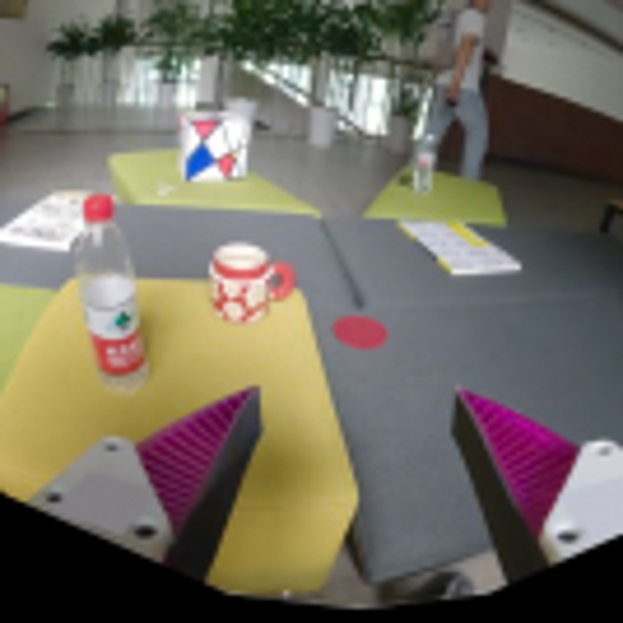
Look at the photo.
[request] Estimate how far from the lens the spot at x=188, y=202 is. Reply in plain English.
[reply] In this image, the depth of the spot at x=188, y=202 is roughly 43.2 inches.
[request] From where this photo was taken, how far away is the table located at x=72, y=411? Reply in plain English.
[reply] The depth of the table located at x=72, y=411 is 15.6 inches.
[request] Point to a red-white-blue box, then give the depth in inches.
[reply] x=216, y=146, 48.1 inches
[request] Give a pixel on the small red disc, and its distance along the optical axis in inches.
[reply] x=364, y=332, 26.7 inches
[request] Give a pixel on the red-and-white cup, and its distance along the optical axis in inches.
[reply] x=248, y=281, 21.5 inches
